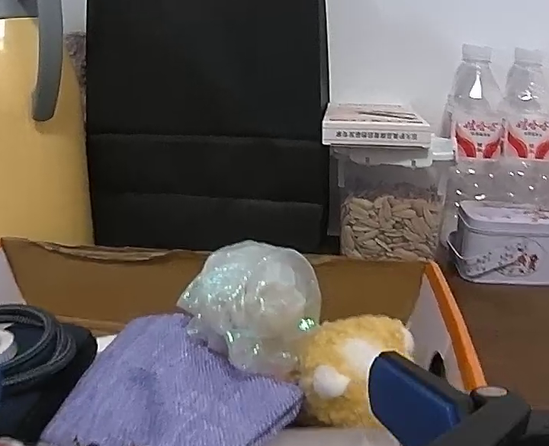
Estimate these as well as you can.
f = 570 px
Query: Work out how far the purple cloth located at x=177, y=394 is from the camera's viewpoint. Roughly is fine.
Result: Roughly 24 centimeters
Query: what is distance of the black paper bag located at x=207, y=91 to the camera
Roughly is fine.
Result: Roughly 55 centimeters
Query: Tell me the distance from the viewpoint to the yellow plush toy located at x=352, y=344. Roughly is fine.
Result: Roughly 25 centimeters
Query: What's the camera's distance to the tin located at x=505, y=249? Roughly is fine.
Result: Roughly 52 centimeters
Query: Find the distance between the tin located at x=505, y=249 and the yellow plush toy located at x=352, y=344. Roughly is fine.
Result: Roughly 33 centimeters
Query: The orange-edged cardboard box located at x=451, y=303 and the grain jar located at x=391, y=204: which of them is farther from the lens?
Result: The grain jar
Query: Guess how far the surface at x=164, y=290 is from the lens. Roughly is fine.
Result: Roughly 40 centimeters
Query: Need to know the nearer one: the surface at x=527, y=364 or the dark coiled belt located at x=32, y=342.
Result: The dark coiled belt located at x=32, y=342
